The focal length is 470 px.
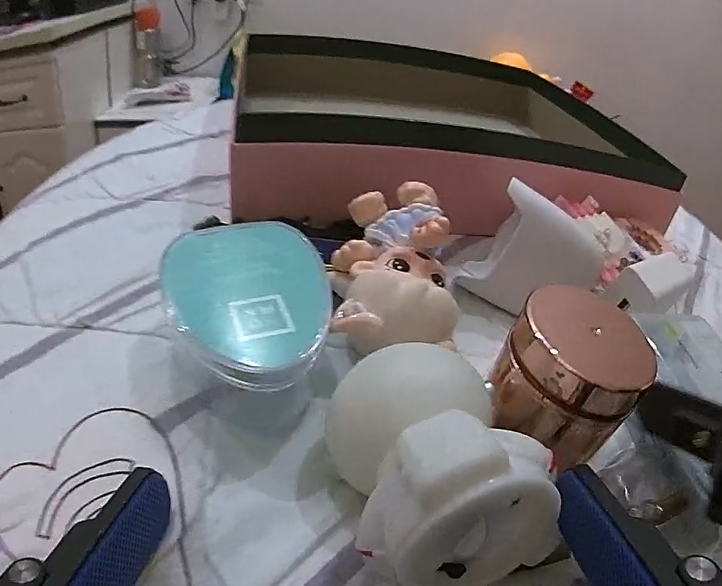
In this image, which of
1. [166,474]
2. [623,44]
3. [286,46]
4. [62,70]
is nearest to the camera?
[166,474]

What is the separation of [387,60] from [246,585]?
16.32 inches

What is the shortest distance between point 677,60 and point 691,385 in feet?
5.417

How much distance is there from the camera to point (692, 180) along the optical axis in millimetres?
1447

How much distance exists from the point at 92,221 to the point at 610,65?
1582 mm

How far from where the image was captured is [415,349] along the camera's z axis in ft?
0.393

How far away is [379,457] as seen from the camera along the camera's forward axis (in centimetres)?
10.7

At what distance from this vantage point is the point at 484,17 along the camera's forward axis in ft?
3.950

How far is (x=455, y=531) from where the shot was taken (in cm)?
8.4

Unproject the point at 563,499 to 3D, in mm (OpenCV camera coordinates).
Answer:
(49, 48, 96)

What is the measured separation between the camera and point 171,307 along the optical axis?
0.414 ft

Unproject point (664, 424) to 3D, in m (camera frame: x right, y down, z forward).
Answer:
(0.097, 0.040, 0.122)

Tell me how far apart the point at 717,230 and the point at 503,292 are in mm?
2018

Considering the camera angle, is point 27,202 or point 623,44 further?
point 623,44

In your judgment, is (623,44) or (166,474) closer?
(166,474)

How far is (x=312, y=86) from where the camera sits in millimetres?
391

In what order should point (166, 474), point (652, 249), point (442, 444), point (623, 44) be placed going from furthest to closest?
point (623, 44) > point (652, 249) > point (166, 474) > point (442, 444)

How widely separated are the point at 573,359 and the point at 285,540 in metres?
0.089

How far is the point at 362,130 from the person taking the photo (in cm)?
19.9

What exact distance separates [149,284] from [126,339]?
0.031 metres

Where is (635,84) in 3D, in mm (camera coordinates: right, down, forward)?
(917, -726, 1269)

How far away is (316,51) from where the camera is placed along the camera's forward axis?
37.4 cm

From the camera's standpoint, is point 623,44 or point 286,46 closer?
point 286,46
